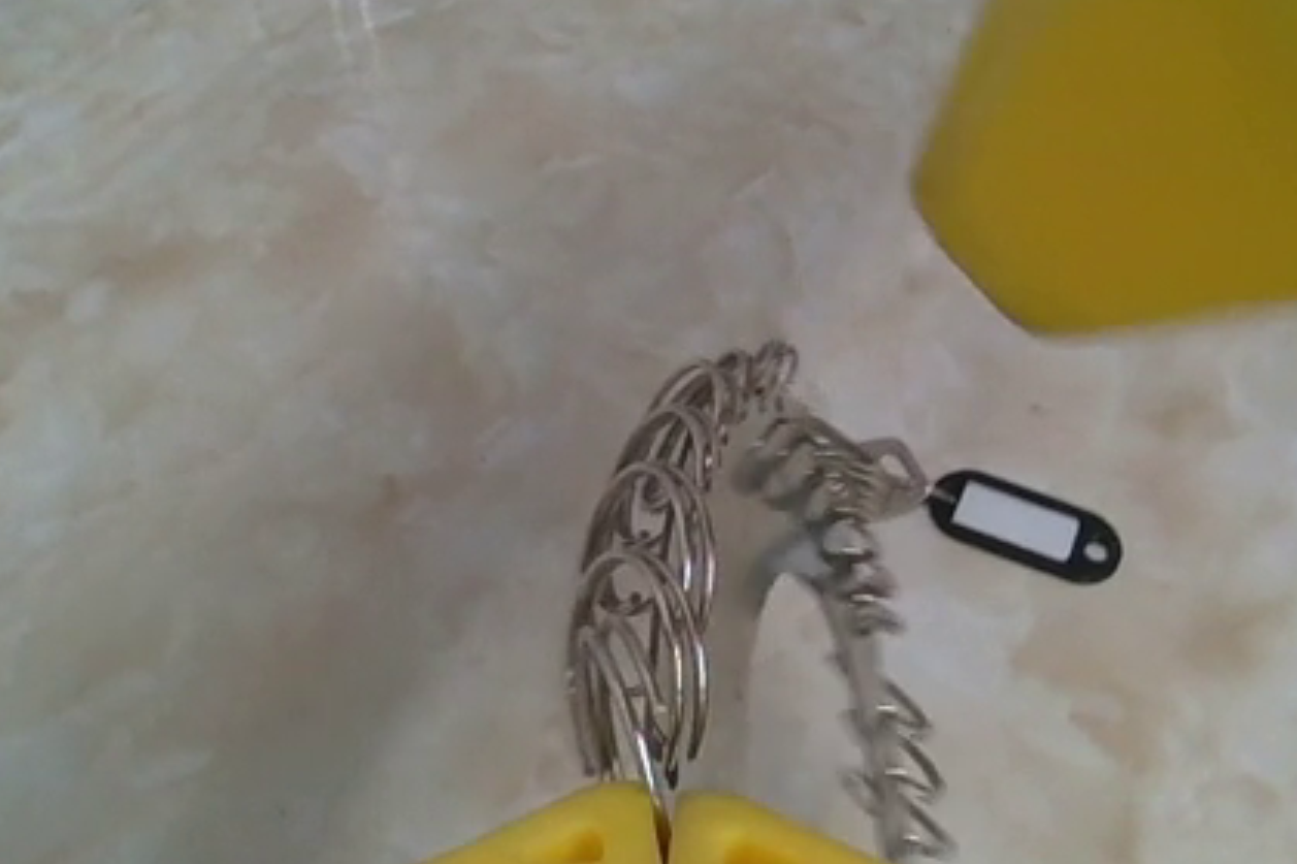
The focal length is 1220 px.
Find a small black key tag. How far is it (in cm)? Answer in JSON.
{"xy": [995, 515], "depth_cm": 31.0}
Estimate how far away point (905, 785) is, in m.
0.262
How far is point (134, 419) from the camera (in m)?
0.345
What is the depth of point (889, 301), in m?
0.366
